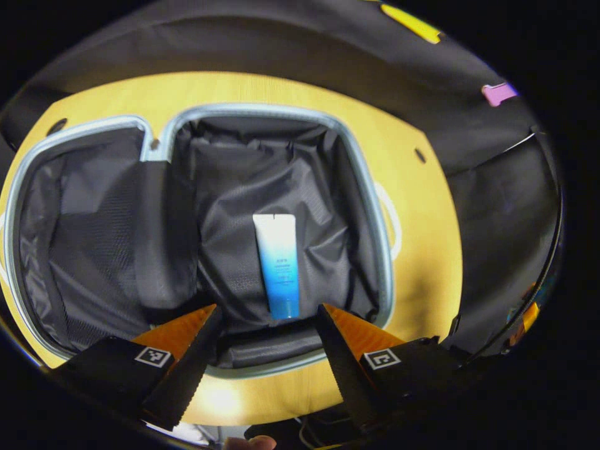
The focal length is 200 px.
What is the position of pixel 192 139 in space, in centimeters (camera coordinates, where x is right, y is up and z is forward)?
(-12.0, 11.3, 18.3)

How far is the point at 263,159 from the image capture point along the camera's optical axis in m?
0.230

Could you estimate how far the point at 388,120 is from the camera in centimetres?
43.3

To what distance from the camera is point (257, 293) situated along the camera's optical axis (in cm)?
19.7

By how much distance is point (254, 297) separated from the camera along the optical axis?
0.195 m

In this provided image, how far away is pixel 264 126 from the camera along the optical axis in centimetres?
20.8

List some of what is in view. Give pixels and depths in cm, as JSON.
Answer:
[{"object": "suitcase", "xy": [364, 182], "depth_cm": 20.6}, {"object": "white-to-blue tube", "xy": [277, 265], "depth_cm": 19.9}]

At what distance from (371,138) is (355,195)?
252 mm

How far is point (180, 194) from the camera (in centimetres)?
15.4

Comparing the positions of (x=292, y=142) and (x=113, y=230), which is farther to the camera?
(x=292, y=142)

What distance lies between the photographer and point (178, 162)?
15.5 cm

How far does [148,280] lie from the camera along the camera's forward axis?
0.109 metres

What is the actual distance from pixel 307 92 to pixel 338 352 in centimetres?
46.3

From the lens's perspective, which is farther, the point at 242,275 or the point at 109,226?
the point at 242,275

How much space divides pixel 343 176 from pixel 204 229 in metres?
0.170

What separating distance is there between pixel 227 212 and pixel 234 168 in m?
0.062

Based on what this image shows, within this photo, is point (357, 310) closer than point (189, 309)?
No

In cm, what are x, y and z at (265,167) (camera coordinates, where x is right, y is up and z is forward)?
(-4.0, 7.9, 22.8)
